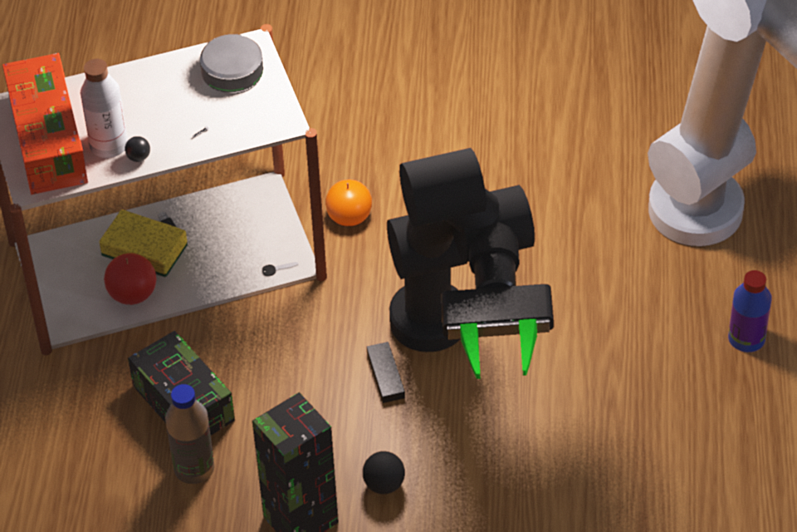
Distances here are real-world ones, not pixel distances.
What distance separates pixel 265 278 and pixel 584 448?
53.1cm

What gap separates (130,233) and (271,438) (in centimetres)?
57.1

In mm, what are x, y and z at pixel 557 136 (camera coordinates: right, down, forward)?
(238, -193, 3496)

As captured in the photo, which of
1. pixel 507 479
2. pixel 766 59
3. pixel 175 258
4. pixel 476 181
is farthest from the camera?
pixel 766 59

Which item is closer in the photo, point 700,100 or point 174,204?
point 700,100

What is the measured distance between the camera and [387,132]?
3509mm

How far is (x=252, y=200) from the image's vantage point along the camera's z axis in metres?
3.42

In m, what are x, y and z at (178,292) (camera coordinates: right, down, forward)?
(-0.312, 0.037, 3.306)

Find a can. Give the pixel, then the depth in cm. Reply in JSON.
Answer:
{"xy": [232, 63], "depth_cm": 313.9}

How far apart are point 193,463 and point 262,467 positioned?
0.14 m

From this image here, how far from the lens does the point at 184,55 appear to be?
10.502ft

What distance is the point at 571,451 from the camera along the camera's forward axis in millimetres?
3122

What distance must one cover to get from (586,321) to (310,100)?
59.3 centimetres

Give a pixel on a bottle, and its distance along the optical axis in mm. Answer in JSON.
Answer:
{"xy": [103, 110], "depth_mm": 3012}

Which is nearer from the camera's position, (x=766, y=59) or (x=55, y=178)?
(x=55, y=178)

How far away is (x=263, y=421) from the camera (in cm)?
290.0

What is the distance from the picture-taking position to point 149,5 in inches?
145.70

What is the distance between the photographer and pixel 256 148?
309.0cm

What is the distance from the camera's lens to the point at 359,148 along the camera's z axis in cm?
349.0
